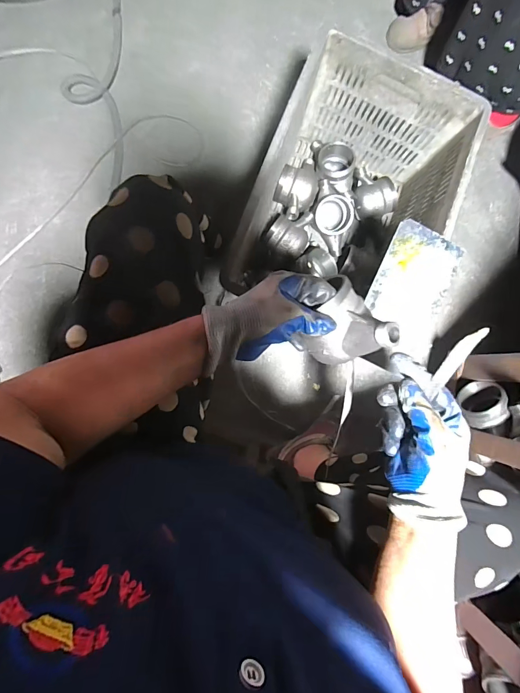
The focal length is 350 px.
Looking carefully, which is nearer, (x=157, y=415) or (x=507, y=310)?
(x=157, y=415)

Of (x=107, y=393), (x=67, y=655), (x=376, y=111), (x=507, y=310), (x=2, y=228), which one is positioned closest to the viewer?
(x=67, y=655)

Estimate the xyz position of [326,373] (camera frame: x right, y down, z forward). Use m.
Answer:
(0.153, 0.063, 0.803)

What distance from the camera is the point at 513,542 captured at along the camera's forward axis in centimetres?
39.2

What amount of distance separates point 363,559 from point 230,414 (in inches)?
15.79

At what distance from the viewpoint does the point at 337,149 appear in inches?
29.44

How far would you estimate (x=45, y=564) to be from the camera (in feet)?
0.53

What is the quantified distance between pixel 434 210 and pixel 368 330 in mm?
421

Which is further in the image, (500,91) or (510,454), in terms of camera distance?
(500,91)

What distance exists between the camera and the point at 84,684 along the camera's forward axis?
0.12 meters

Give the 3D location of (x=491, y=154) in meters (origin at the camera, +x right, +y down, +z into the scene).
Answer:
(0.586, -0.487, 0.877)

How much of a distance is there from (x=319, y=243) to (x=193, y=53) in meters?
0.51

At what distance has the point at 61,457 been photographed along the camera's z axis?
247mm

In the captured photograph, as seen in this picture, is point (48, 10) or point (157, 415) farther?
point (48, 10)

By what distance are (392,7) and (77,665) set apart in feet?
4.11

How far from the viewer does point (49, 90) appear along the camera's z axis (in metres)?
0.75

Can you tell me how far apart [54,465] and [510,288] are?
3.253 feet

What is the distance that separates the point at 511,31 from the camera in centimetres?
61.0

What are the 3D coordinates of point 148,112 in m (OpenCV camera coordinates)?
(-0.245, -0.515, 0.777)

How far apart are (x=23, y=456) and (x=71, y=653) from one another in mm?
125

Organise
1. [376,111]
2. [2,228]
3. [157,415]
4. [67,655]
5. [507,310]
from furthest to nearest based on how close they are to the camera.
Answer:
[507,310] > [2,228] > [376,111] > [157,415] > [67,655]

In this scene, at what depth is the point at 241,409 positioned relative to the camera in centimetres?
74.9

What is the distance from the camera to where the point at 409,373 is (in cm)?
35.2
